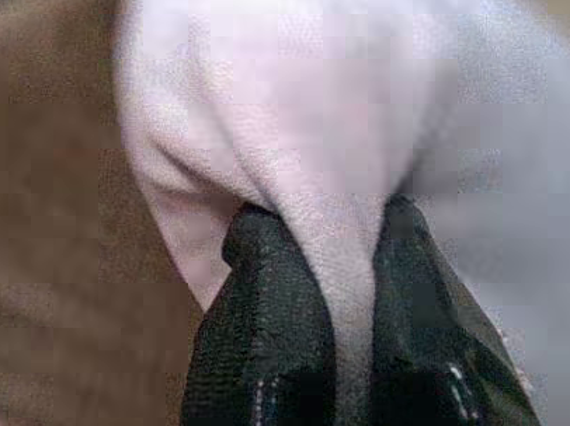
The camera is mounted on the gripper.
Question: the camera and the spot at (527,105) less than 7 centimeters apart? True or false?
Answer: false

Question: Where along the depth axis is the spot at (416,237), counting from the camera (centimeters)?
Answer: around 7.5 centimeters

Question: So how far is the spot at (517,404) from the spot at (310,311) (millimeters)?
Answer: around 25 millimeters

